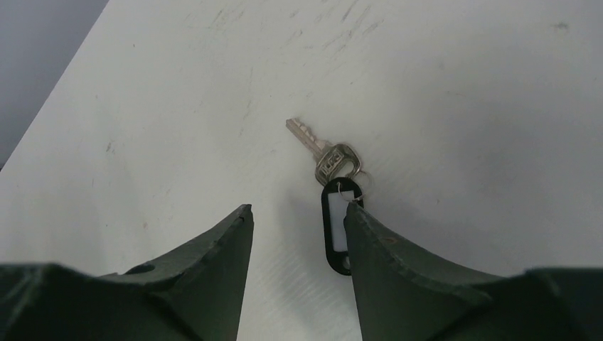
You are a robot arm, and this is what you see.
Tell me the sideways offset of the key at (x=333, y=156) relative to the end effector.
Right 0.018 m
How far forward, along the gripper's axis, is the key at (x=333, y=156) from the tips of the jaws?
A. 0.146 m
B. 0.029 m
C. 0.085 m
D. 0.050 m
B.
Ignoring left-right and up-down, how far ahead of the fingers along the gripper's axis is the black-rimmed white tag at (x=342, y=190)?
0.010 m
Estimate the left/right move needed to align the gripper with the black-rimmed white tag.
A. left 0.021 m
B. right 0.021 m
B.
